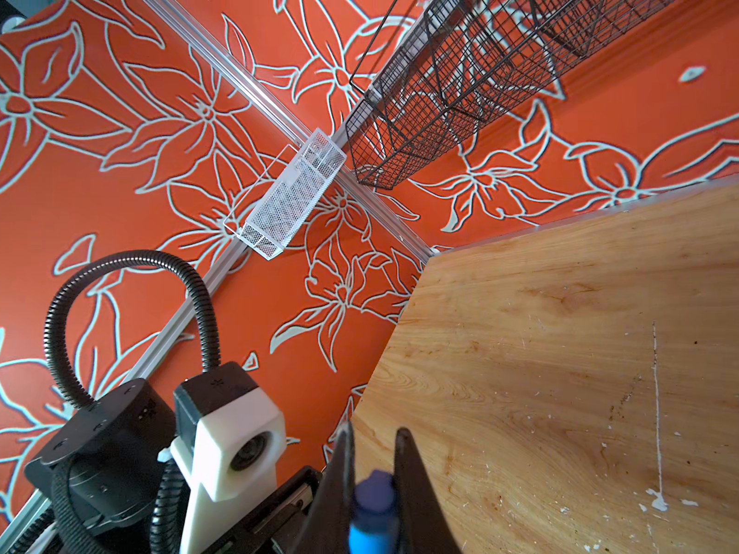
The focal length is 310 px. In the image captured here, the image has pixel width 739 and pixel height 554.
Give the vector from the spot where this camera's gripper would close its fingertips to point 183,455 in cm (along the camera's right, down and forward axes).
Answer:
(-8.6, 2.9, 5.0)

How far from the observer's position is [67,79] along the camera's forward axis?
0.59 meters

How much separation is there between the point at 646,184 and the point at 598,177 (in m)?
0.06

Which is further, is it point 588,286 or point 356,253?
point 356,253

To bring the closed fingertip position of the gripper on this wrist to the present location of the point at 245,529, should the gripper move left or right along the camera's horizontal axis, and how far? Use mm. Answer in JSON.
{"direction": "left", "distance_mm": 66}

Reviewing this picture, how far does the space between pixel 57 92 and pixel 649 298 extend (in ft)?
3.34

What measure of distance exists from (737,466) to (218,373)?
15.65 inches

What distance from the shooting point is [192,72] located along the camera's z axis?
0.70 meters

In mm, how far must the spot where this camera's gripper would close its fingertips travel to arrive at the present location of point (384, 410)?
600

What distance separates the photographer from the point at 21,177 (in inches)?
21.83

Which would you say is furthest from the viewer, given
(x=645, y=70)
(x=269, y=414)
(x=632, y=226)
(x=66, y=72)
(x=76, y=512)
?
(x=66, y=72)

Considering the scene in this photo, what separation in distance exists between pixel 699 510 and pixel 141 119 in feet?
3.19

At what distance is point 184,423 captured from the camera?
0.14 meters

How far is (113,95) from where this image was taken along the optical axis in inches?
24.69

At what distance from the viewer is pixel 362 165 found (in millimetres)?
777

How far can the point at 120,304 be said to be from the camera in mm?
602

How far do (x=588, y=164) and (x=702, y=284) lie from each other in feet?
0.75

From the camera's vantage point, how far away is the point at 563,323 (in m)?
0.44

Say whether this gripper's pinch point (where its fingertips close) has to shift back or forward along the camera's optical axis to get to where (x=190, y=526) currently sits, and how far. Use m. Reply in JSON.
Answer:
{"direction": "forward", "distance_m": 0.050}

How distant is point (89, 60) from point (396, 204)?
70.3 centimetres

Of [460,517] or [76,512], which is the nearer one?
[76,512]

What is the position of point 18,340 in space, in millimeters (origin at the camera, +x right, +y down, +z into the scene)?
(-591, 100, 536)

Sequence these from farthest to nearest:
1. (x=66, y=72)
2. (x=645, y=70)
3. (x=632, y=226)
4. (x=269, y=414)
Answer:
(x=66, y=72) → (x=632, y=226) → (x=645, y=70) → (x=269, y=414)

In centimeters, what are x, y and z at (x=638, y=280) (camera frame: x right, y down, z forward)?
(34.7, 0.5, 39.4)

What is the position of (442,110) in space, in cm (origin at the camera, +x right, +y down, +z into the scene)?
(12.2, -26.1, 50.9)

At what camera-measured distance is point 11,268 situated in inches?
21.23

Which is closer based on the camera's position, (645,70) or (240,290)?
(645,70)
